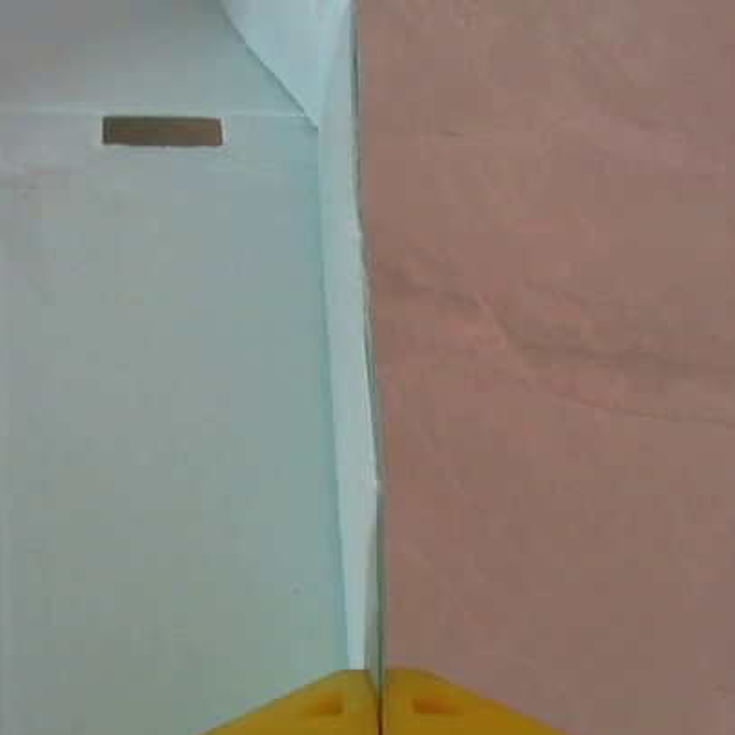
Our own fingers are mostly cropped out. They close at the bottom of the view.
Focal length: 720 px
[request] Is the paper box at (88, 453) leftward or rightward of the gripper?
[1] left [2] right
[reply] 1
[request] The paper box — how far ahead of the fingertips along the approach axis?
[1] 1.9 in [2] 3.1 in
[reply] 1
